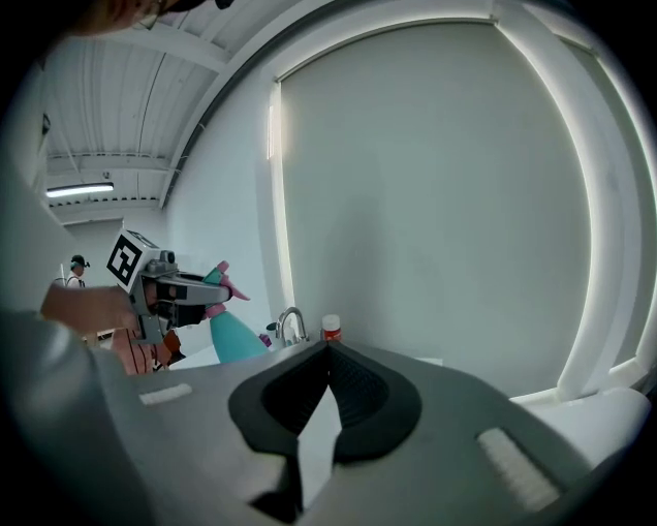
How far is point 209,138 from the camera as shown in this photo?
973 millimetres

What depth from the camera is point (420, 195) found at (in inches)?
19.77

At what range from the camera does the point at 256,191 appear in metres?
0.695

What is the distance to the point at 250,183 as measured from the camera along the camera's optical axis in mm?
712

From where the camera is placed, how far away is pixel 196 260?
4.160 ft

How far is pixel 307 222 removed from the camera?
753 mm

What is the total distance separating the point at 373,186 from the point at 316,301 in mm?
602

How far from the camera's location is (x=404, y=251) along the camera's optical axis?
56.2 cm

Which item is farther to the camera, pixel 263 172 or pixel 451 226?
pixel 263 172

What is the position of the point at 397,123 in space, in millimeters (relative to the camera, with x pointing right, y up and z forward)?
(283, 577, 484)

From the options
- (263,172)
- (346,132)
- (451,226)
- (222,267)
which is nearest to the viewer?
(222,267)

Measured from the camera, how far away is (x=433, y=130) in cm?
42.5

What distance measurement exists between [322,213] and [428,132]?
565 mm

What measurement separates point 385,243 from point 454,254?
0.854 ft

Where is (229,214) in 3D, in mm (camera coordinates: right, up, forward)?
(-603, 296, 841)

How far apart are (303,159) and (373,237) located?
0.540 m

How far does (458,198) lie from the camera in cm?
43.8

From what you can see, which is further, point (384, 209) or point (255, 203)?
point (255, 203)

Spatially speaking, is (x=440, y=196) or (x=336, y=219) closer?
(x=440, y=196)

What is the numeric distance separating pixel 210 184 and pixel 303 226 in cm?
92.2

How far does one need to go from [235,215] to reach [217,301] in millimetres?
784

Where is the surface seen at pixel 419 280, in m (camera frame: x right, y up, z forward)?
(0.350, -0.068, 0.546)

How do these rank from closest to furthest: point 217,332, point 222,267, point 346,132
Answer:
point 217,332 < point 222,267 < point 346,132
